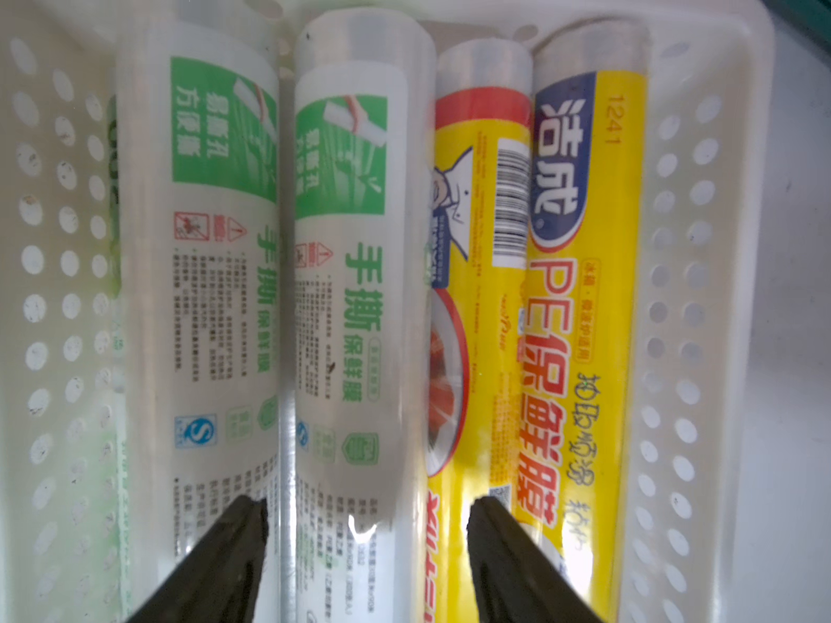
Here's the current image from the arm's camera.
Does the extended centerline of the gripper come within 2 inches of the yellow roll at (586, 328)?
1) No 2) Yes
1) No
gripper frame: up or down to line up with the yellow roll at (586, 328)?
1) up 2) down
1) up
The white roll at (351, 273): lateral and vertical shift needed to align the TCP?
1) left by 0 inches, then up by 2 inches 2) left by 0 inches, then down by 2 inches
1) left by 0 inches, then up by 2 inches
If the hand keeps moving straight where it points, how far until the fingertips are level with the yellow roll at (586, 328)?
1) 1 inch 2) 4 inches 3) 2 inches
3) 2 inches
